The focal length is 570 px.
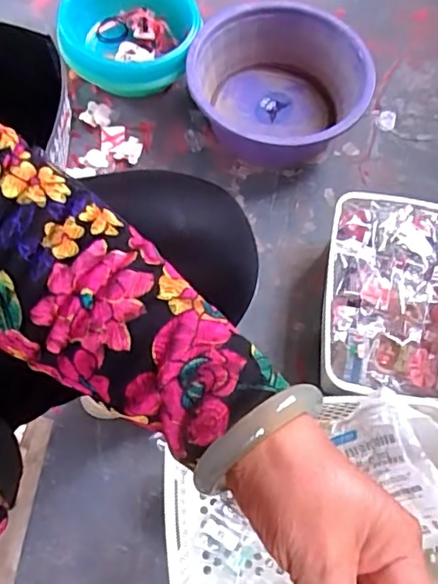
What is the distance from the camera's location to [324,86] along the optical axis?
1010mm

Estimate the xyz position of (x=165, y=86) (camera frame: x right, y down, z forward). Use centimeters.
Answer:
(-8.9, -34.1, 95.0)

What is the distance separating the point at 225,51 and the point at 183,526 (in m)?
0.784

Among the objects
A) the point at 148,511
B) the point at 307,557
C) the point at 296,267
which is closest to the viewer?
the point at 307,557

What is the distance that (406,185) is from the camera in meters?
0.974

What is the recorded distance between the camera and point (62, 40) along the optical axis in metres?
0.941

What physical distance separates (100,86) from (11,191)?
745 mm

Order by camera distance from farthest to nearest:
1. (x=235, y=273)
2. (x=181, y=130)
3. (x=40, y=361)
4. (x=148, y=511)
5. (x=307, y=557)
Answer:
1. (x=181, y=130)
2. (x=148, y=511)
3. (x=235, y=273)
4. (x=40, y=361)
5. (x=307, y=557)

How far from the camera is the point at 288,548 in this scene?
226mm

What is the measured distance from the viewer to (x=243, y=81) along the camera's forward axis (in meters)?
1.027

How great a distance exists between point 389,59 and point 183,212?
87.8cm

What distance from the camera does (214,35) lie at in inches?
38.13

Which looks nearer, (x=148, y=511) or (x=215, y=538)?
(x=215, y=538)

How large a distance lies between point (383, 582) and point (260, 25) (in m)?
0.969

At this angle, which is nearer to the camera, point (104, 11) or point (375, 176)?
point (375, 176)

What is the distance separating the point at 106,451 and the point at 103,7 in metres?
0.822

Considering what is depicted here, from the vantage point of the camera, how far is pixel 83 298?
0.920ft

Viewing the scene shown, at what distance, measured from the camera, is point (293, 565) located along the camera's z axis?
0.227 metres

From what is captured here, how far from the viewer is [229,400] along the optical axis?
9.99 inches

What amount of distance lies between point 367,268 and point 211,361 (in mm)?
554

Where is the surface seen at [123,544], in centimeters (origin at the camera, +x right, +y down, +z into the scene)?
(-12.0, 31.9, 70.6)

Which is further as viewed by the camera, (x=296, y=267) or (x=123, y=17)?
(x=123, y=17)

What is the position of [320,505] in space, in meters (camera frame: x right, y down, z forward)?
(0.042, 0.088, 0.232)
